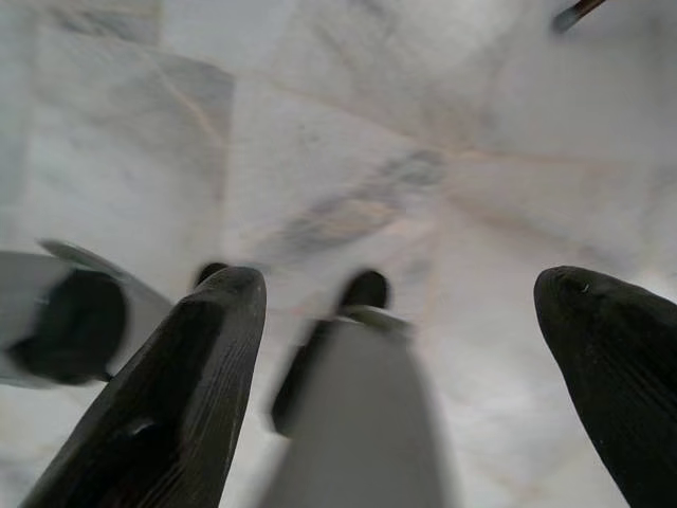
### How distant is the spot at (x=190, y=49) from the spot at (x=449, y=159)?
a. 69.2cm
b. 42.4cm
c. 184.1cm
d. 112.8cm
b.

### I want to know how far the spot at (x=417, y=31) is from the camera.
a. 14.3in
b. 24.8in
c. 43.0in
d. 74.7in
b.

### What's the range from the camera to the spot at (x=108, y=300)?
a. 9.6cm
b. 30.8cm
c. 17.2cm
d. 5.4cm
b.

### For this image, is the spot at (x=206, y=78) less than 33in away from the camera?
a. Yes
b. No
a.

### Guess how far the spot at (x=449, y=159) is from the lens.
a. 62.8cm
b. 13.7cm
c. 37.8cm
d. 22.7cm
a.

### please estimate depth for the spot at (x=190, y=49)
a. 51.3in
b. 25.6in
b.

